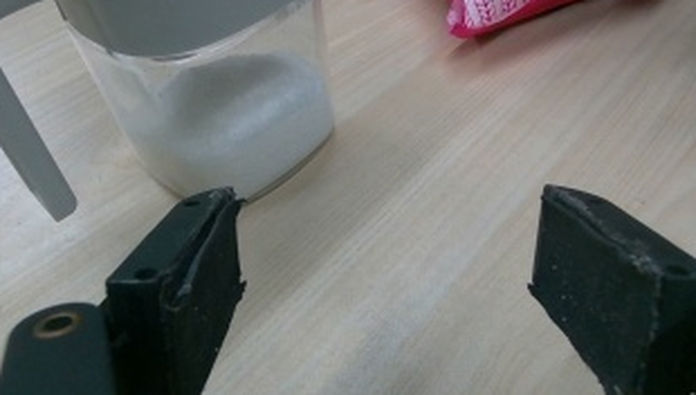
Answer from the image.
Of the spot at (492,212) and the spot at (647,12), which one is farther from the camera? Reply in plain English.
Comparing the spot at (647,12) with the spot at (492,212), the object at greater depth is the spot at (647,12).

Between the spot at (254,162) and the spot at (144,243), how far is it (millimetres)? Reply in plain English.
The spot at (254,162) lies at a distance from the spot at (144,243) of about 95 millimeters.

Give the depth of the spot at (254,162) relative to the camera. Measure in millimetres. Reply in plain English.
The spot at (254,162) lies at roughly 171 millimeters from the camera.

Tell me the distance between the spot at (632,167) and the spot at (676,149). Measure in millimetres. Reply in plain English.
The Euclidean distance from the spot at (632,167) to the spot at (676,149) measures 22 millimeters.

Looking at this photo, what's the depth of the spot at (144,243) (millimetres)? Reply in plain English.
The distance between the camera and the spot at (144,243) comes out to 78 millimeters.

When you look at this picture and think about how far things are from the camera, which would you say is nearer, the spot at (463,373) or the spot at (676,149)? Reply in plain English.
Looking at the spot at (463,373) and the spot at (676,149), the camera sits closer to the spot at (463,373).

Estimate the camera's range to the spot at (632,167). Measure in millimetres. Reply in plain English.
The scene depth at the spot at (632,167) is 184 millimeters.

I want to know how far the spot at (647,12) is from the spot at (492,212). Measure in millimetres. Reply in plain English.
Between the spot at (647,12) and the spot at (492,212), the distance is 170 millimeters.

